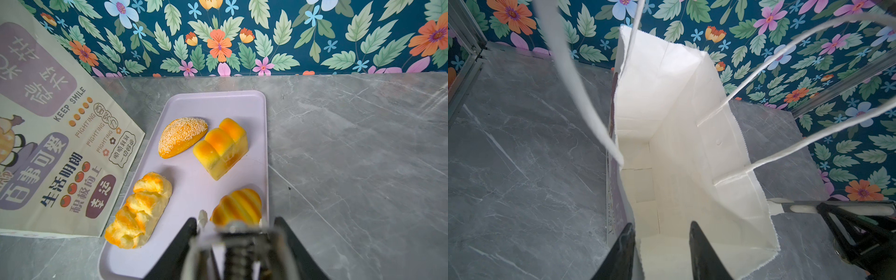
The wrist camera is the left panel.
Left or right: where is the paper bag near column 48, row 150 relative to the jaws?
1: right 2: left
2

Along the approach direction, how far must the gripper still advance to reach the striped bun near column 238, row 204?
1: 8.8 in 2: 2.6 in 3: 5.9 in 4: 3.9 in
4

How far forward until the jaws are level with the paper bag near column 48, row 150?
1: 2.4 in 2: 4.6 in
2

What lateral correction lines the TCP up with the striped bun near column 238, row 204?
0.3 in right.

